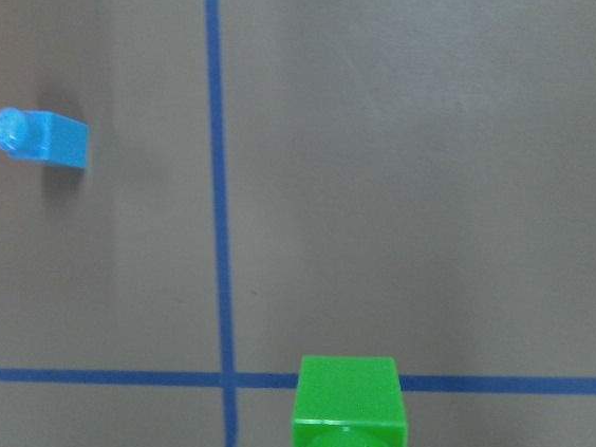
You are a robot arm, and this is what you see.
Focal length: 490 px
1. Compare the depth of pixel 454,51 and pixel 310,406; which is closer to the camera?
pixel 310,406
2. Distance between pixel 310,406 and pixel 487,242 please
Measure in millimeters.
about 189 mm
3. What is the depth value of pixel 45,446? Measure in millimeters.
about 357 mm
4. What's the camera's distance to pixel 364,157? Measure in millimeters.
about 307 mm
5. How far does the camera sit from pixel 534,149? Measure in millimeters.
about 283 mm
